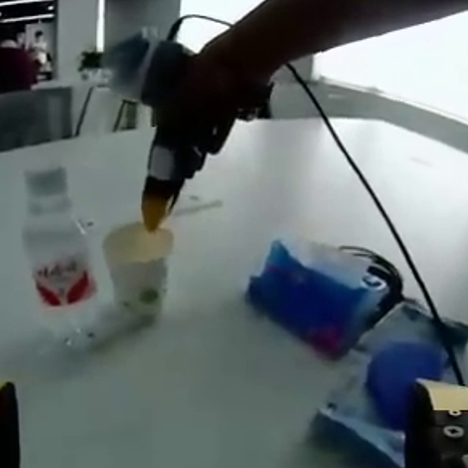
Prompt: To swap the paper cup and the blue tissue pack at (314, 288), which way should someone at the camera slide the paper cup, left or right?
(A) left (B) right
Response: B

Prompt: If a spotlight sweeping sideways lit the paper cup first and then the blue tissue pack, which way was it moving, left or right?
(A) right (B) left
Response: A

